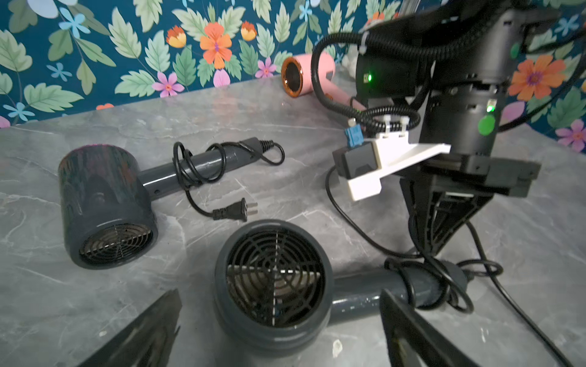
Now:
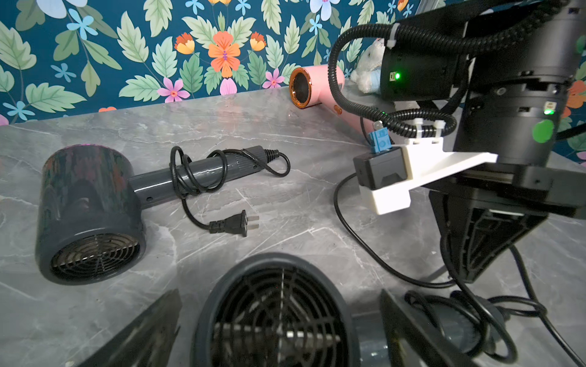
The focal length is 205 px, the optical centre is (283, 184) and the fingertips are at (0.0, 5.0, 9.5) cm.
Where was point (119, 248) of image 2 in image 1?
[135, 236]
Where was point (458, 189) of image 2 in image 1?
[421, 176]
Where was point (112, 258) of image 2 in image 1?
[129, 245]
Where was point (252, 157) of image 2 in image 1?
[248, 148]
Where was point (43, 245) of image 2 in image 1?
[71, 236]
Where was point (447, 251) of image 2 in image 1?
[414, 229]
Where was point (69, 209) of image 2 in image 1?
[88, 203]
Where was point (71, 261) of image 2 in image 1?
[95, 248]
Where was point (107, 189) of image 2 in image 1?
[119, 184]
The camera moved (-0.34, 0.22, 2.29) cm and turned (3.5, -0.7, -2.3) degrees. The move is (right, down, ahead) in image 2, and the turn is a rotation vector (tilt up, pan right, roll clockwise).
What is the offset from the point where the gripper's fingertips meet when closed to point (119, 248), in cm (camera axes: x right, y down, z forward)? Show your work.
In image 1: (135, 236)
Lens distortion: small
Corrected for the turn = (135, 236) rotated by (-3.5, 0.7, 2.3) degrees = (134, 243)
Parallax in x = 134 − 119 = 15 px
Pixels from centre = 134 − 283 = -149 px
Depth = (focal length × move right − pixels from centre × move ahead) ÷ parallax = (205 × (-0.34) − (-149) × 2.29) ÷ 15 = (-69.7 − (-341.21)) ÷ 15 = 271.51 ÷ 15 = 18.1 cm
Right of the camera ≈ -14.4 cm
Down from the camera ≈ 5.3 cm
Offset = (right, down, depth) − fingertips = (-14.4, 5.3, 18.1) − (0.0, 5.0, 9.5) = (-14.4, 0.3, 8.6) cm
Would the fingertips close on that exact spot? no
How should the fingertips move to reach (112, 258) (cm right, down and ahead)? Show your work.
In image 1: (129, 245)
Lens distortion: small
Corrected for the turn = (129, 245) rotated by (-3.5, 0.7, 2.3) degrees = (127, 252)
Parallax in x = 127 − 112 = 15 px
Pixels from centre = 127 − 283 = -156 px
Depth = (focal length × move right − pixels from centre × move ahead) ÷ parallax = (205 × (-0.34) − (-156) × 2.29) ÷ 15 = (-69.7 − (-357.24)) ÷ 15 = 287.54 ÷ 15 = 19.2 cm
Right of the camera ≈ -16.0 cm
Down from the camera ≈ 6.4 cm
Offset = (right, down, depth) − fingertips = (-16.0, 6.4, 19.2) − (0.0, 5.0, 9.5) = (-16.0, 1.4, 9.7) cm
Would the fingertips close on that exact spot? no
